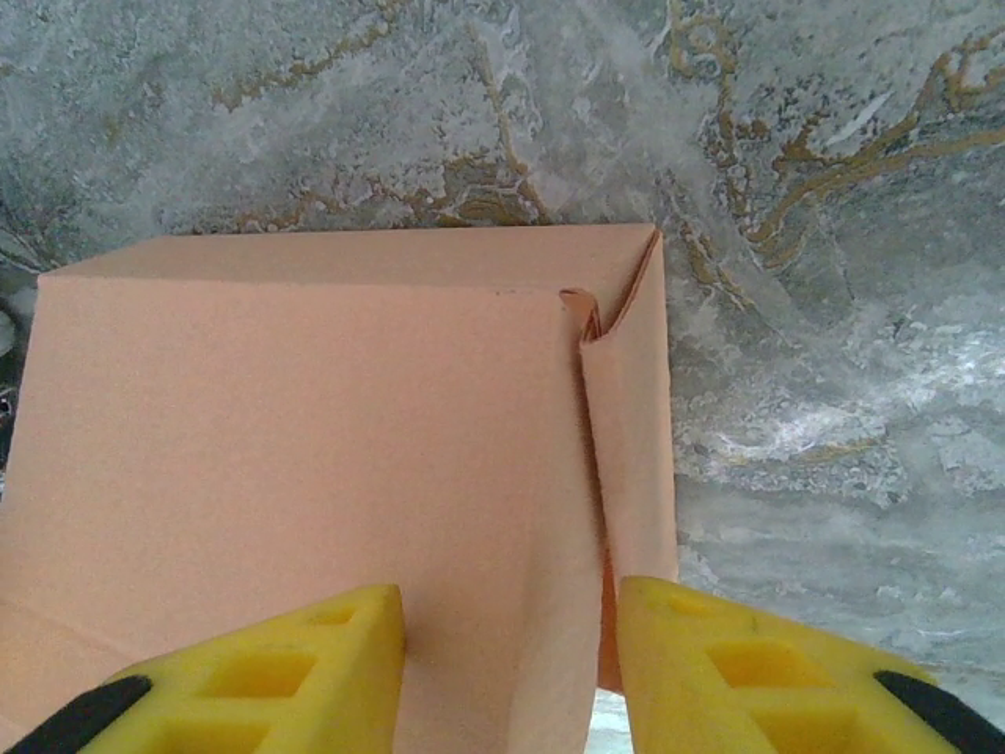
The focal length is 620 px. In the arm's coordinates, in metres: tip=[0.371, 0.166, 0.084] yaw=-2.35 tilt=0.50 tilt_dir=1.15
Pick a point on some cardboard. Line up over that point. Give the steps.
Cardboard: at (270, 424)
Spot straight below the gripper: (511, 610)
Error right in the picture: about -0.054 m
Error up in the picture: about 0.012 m
Picture right, in the arm's axes = (cos(yaw), sin(yaw)) = (cos(-2.35), sin(-2.35)) = (-0.703, -0.711)
Picture up, in the arm's axes = (-sin(yaw), cos(yaw)) = (0.711, -0.703)
Move = error right * picture right + error up * picture up = -0.054 * (-0.703, -0.711) + 0.012 * (0.711, -0.703) = (0.046, 0.030) m
New position = tip + move = (0.371, 0.166) + (0.046, 0.030) = (0.417, 0.196) m
Length of the move = sqrt(0.046^2 + 0.030^2) = 0.055 m
Lined up to begin with (within 0.02 m)? 0.055 >= 0.02, so no
